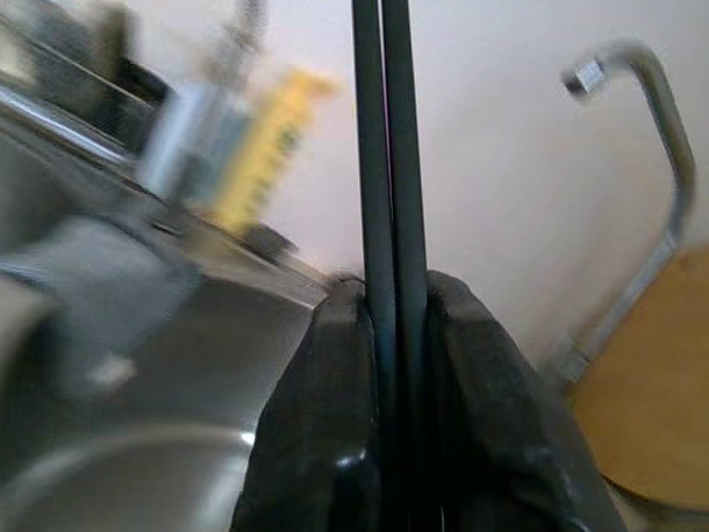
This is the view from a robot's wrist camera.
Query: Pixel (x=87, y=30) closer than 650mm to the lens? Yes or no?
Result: yes
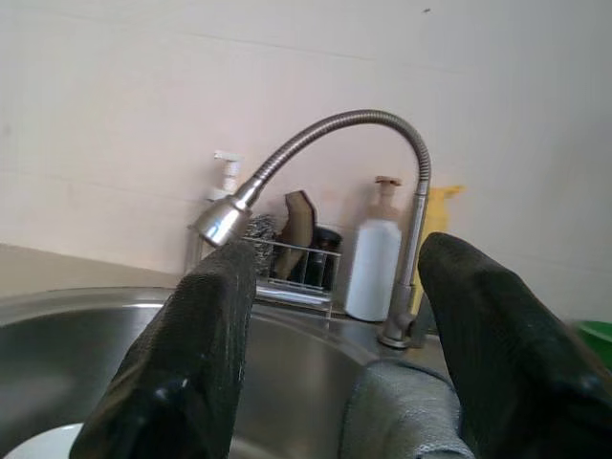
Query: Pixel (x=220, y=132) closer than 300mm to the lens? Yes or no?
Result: no
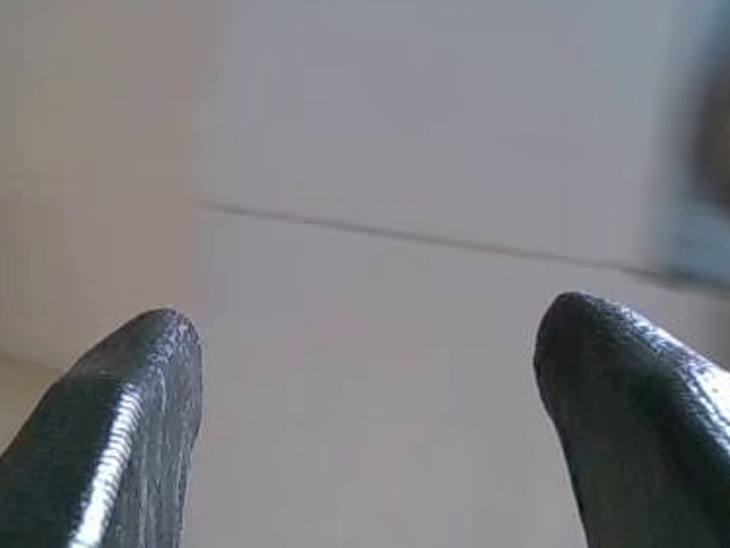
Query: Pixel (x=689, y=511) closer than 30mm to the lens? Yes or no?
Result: no
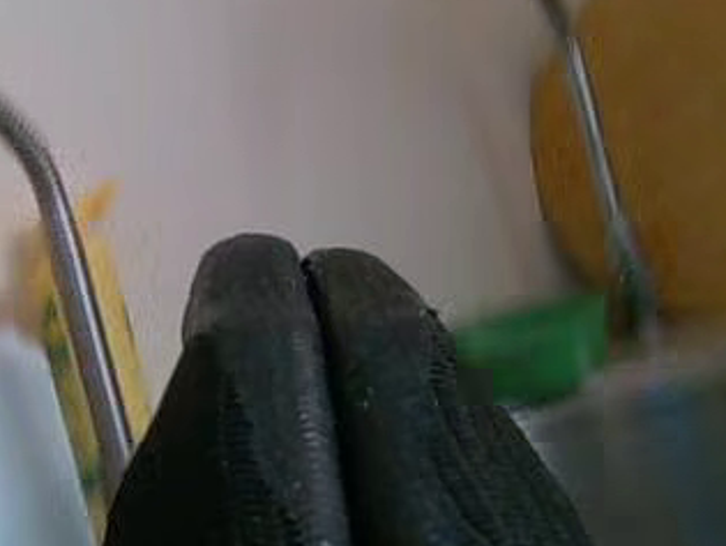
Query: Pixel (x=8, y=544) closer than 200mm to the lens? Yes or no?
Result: no
